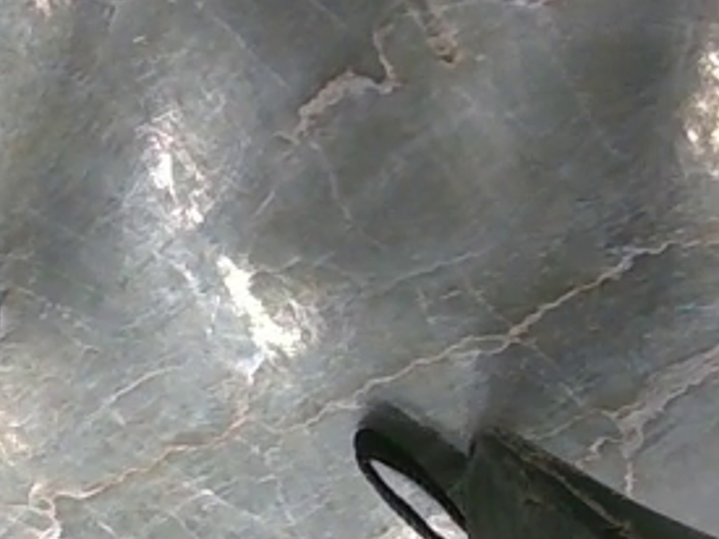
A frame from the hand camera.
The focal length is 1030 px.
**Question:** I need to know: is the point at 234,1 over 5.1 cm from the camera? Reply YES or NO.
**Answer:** YES

